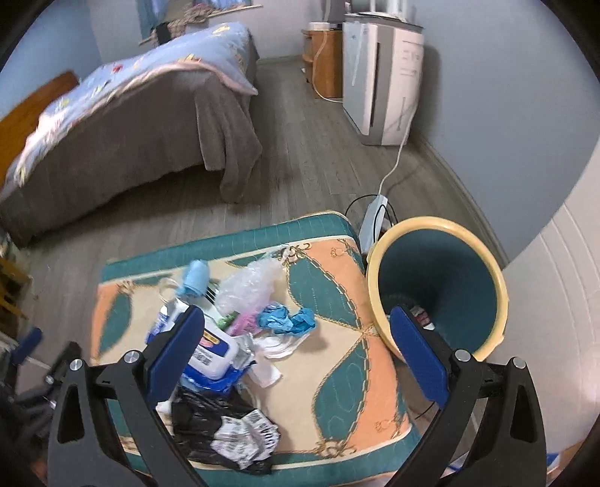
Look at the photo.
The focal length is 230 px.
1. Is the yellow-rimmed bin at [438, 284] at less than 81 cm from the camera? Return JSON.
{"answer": true}
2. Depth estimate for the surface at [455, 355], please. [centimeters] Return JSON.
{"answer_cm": 6}
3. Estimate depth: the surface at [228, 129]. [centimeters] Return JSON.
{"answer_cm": 61}
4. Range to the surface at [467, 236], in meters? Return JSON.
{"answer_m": 0.33}
